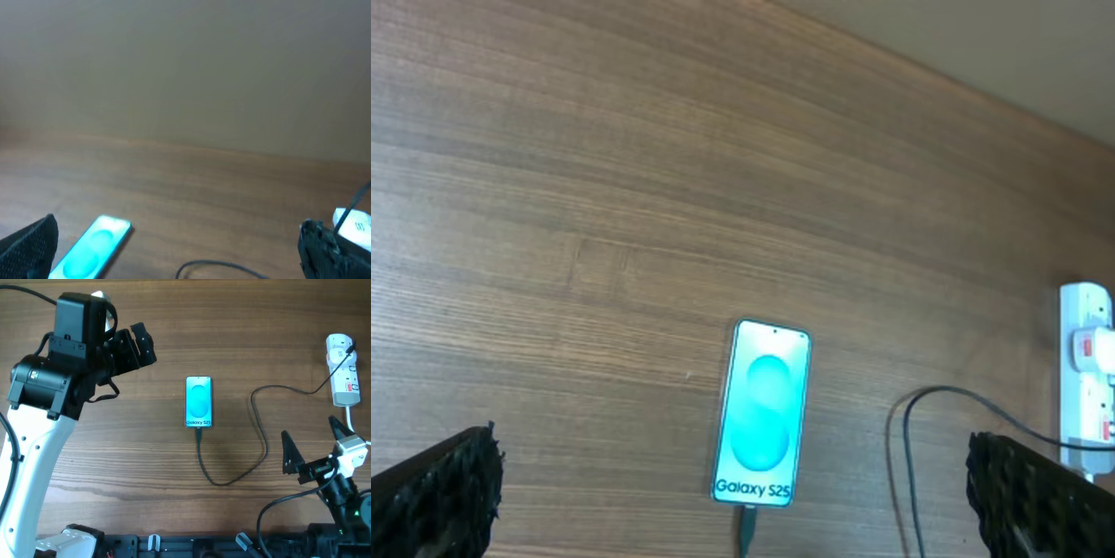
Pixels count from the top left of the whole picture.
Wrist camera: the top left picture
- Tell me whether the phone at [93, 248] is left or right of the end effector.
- Left.
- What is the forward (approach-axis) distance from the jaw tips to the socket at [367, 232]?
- About 18.2 centimeters.
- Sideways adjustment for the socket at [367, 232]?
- 25.2 centimeters right.
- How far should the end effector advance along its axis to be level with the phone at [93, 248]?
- About 20.9 centimeters.
